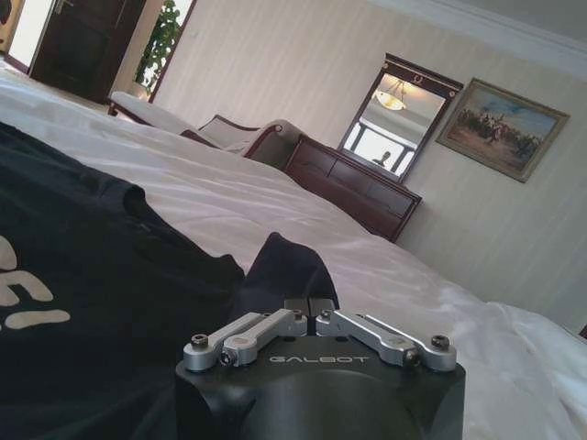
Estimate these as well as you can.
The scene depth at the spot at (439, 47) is 3.16 m.
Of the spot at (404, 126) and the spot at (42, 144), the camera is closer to the spot at (42, 144).
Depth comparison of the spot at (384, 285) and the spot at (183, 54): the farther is the spot at (183, 54).
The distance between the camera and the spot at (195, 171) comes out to 0.79 m.
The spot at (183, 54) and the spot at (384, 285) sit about 4.25 m from each other.
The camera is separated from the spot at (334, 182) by 3.03 m.
